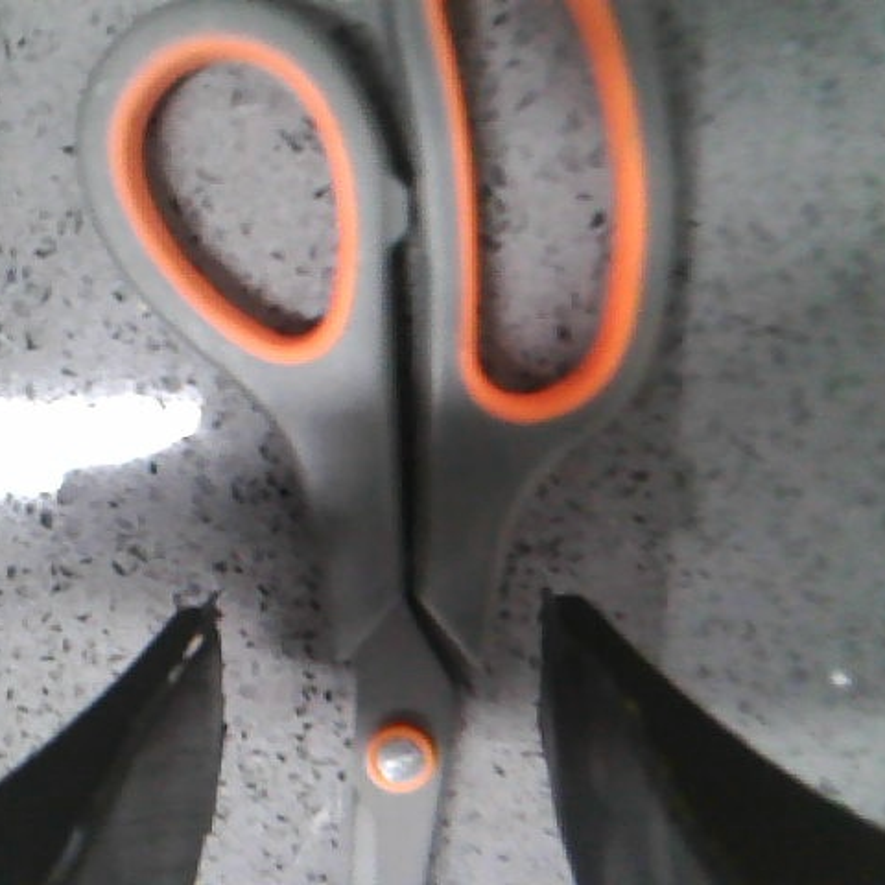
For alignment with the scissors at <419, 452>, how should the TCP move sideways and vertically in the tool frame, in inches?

right 0.2, then up 0.9

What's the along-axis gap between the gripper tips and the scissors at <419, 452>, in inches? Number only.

0.7

